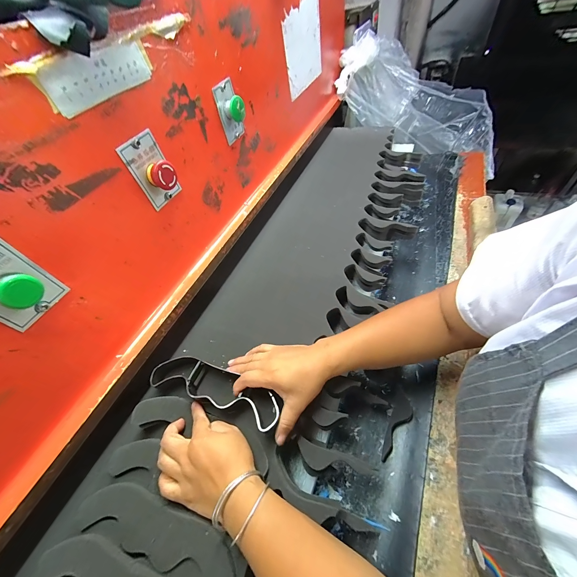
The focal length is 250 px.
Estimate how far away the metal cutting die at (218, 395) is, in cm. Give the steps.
Edges: (157, 365), (279, 416)
Actual size ≈ 20.1 cm
Size in pixels = √((279 − 157)² + (416 − 365)²) = 132 px
Depth = focal length × actual size ÷ size in pixels = 250 × 20.1 ÷ 132 = 38.1 cm
